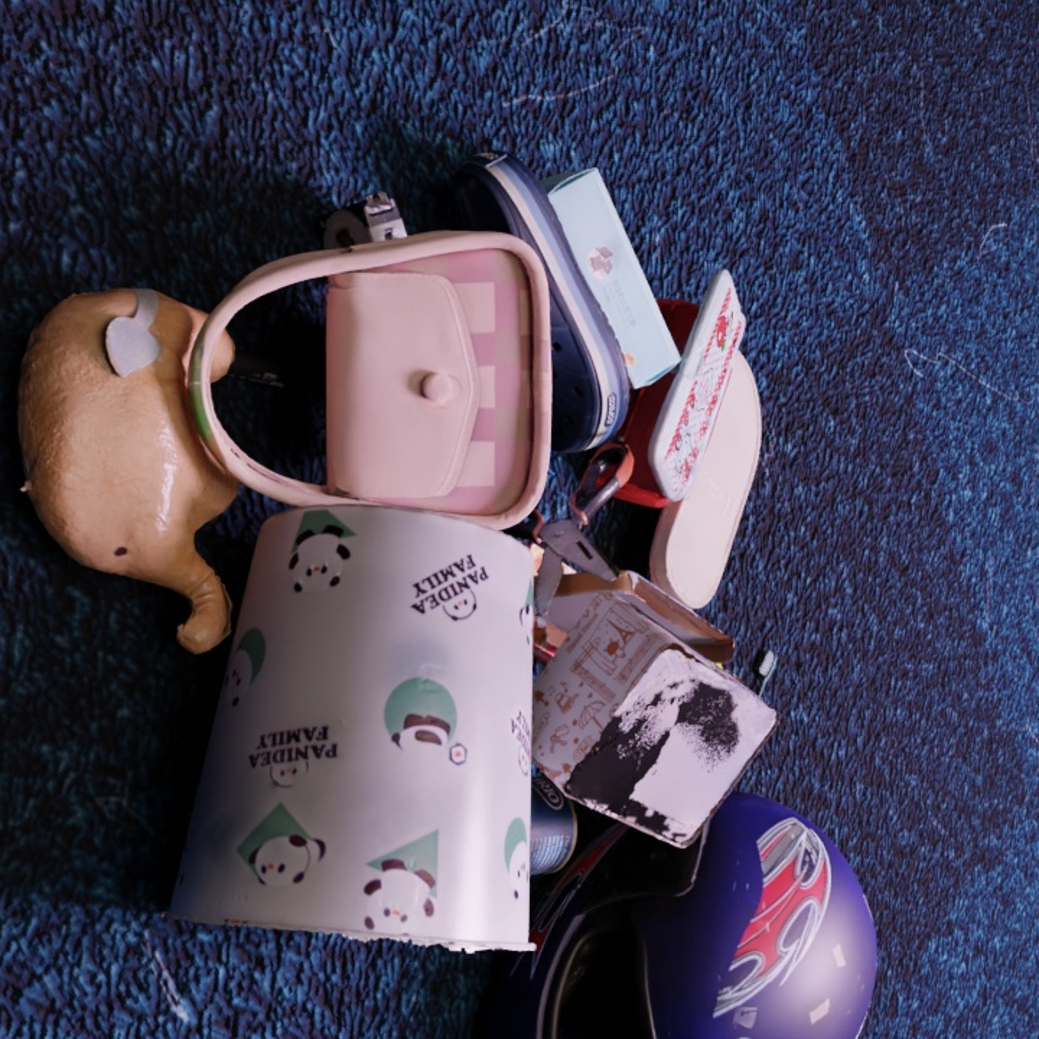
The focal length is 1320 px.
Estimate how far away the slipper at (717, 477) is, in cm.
120.1
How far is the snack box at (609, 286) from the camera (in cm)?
106.0
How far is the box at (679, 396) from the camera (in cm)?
112.8
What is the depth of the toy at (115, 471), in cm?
80.9
